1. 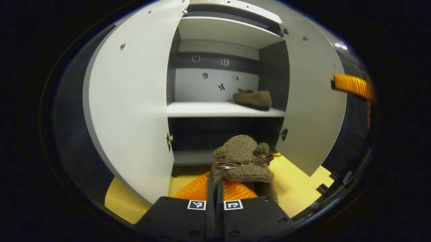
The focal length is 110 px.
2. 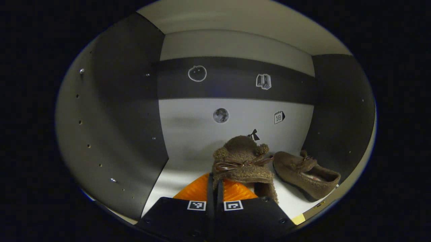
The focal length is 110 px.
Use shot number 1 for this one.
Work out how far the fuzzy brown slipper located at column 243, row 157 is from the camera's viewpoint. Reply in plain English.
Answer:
About 13.6 cm.
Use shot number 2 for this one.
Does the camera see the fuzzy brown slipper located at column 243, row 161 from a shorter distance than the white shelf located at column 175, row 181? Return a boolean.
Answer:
true
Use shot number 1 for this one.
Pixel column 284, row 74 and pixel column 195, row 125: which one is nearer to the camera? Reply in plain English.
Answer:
Pretty sure it's pixel column 284, row 74.
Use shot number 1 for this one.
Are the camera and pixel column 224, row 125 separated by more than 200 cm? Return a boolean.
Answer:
false
